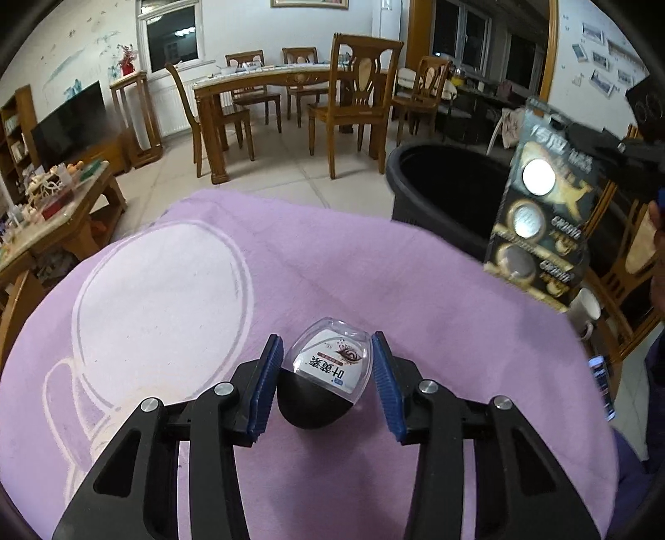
straight-line distance the purple cloth at (290, 270) to the dining table at (264, 80) - 5 feet
depth of the black trash bin at (437, 182) - 1 foot
true distance the point at (325, 119) to the black trash bin at (437, 182) - 5 feet
distant one of the point at (268, 138), the dining table at (264, 80) - the point at (268, 138)
farther item, the point at (306, 128) vs the point at (492, 285) - the point at (306, 128)
the point at (149, 192) camera range - 5 feet
